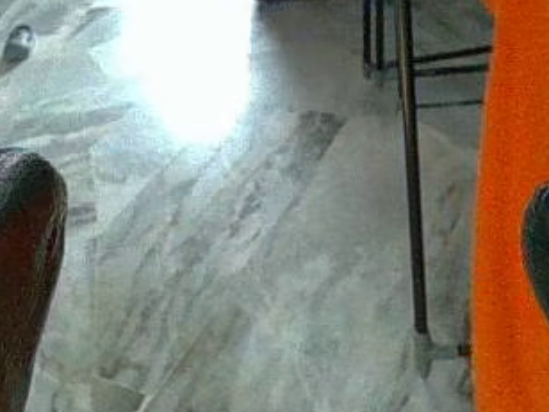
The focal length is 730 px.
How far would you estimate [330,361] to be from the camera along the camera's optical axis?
3.458ft

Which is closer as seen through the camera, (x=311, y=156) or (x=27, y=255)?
(x=27, y=255)

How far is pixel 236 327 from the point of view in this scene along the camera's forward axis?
112.3cm

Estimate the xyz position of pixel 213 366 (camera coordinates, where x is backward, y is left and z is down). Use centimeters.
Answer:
(-106.8, 9.0, 23.1)

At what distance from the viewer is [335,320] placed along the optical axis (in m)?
1.11

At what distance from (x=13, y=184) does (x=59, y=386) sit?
1060 mm

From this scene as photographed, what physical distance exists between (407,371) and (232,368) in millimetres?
247

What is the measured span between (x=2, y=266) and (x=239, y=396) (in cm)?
98.7

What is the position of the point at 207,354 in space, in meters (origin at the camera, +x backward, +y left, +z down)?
(-1.086, 0.099, 0.217)

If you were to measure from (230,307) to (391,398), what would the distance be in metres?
0.29

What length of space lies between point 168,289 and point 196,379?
0.628 ft

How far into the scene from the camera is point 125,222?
1343 millimetres

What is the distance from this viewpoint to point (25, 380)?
3.47 inches

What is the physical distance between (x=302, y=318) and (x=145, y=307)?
254 millimetres

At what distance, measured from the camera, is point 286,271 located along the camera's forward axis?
119.9 cm

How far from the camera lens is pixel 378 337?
1.07m

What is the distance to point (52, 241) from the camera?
3.70 inches

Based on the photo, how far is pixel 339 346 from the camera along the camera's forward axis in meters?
1.07

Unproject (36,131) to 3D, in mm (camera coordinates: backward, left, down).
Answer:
(-1624, 541, -171)
